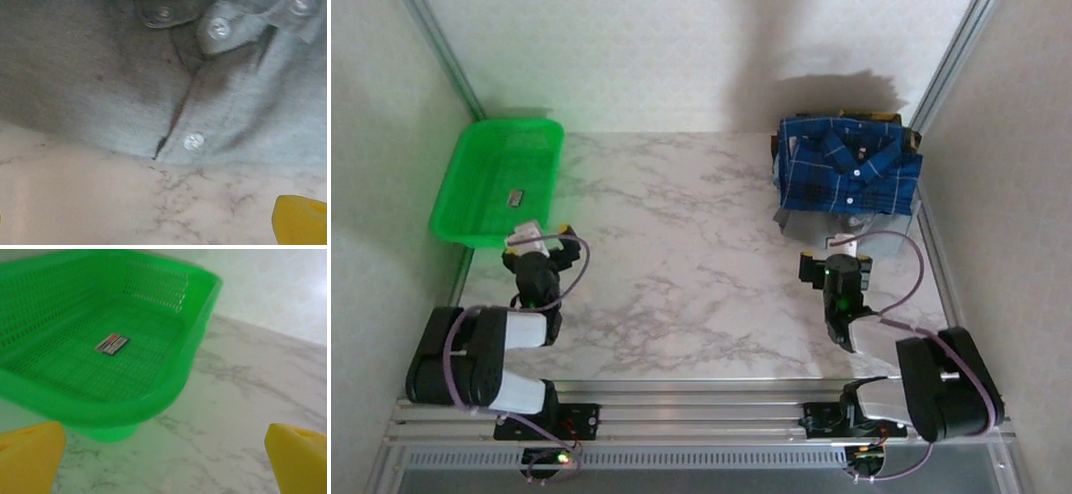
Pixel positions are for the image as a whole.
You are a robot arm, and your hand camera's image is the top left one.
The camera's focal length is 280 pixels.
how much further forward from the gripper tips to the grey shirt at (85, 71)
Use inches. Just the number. 2.8
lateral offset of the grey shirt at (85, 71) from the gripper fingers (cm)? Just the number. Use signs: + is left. 2.7
